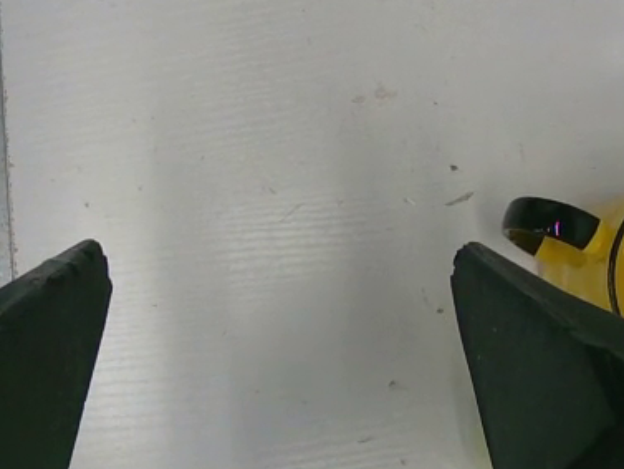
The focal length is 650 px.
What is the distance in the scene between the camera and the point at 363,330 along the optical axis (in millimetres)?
327

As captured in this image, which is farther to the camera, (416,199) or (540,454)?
(416,199)

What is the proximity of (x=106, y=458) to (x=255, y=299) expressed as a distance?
10.7 cm

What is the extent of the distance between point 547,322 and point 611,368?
0.02 meters

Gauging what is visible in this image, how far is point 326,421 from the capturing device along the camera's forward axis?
0.32m

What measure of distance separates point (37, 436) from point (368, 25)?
0.930 feet

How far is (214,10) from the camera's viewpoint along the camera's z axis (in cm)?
34.0

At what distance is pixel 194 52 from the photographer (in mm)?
338

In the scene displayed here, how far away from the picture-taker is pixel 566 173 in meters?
0.33

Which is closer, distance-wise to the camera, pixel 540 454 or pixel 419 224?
pixel 540 454

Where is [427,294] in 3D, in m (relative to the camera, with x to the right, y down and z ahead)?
(0.058, 0.029, 0.328)

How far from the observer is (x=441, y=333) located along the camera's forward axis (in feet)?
1.07

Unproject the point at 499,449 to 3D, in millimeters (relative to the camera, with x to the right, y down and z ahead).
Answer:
(35, 40, 125)

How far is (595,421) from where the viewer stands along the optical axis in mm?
87

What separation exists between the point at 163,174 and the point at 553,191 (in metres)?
0.20

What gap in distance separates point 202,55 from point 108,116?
0.06 m

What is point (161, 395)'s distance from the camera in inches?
12.78

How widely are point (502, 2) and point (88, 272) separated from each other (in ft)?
0.94

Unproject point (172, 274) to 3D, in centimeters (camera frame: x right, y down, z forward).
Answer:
(-7.1, 2.0, 32.9)

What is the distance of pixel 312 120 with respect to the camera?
335mm
